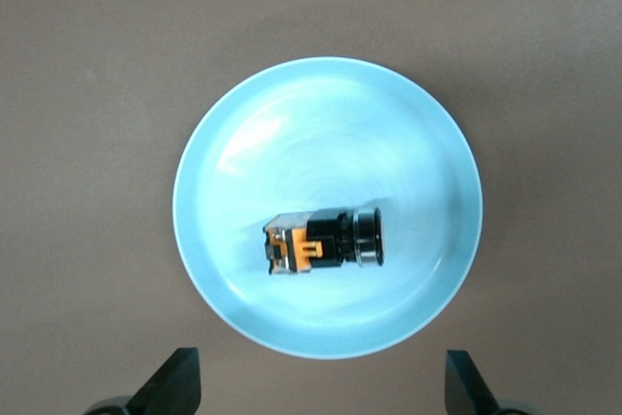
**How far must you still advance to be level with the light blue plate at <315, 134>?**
0.099 m

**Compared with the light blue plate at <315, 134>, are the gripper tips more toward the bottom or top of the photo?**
bottom

